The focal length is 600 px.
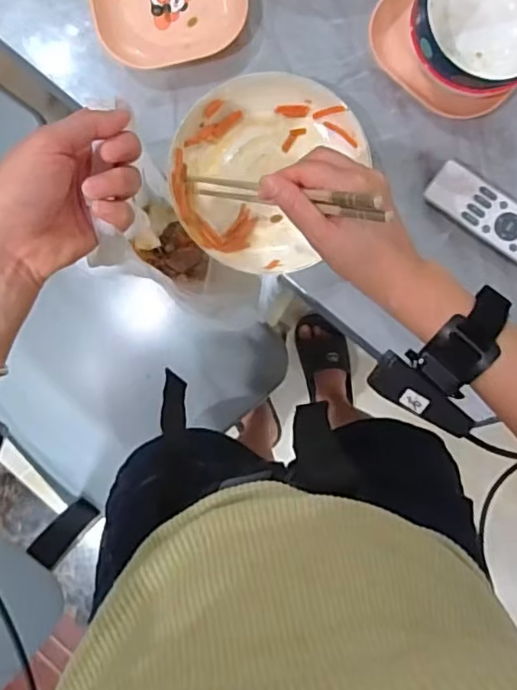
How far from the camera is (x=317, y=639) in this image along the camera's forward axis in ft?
1.045

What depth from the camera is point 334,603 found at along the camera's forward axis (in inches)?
13.39

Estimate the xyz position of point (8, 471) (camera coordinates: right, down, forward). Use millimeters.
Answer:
(-511, 247, 1268)

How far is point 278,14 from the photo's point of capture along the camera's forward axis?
0.525 meters

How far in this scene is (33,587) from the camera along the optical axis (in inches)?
28.24

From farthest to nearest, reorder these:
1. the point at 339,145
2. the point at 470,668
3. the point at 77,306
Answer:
the point at 77,306 → the point at 339,145 → the point at 470,668

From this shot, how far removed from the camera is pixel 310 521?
387mm

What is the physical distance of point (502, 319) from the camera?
39.2 cm

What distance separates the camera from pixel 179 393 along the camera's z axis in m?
0.653

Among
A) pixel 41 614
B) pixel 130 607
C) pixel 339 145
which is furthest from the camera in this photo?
pixel 41 614

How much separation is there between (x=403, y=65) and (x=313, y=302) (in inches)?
9.30

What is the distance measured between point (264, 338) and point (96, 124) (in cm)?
58.4

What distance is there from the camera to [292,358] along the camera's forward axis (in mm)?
1269

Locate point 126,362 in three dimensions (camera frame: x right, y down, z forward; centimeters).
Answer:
(-19.3, 2.1, 88.6)

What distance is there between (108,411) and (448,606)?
2.040ft

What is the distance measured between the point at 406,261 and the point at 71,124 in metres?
0.227

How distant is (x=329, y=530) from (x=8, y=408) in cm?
62.0

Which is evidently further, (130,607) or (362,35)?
(362,35)

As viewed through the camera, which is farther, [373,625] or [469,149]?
[469,149]

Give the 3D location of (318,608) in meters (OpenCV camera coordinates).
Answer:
(0.030, 0.132, 0.336)

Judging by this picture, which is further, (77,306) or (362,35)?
(77,306)

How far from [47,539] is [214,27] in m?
0.634

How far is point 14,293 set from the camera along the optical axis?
304 mm
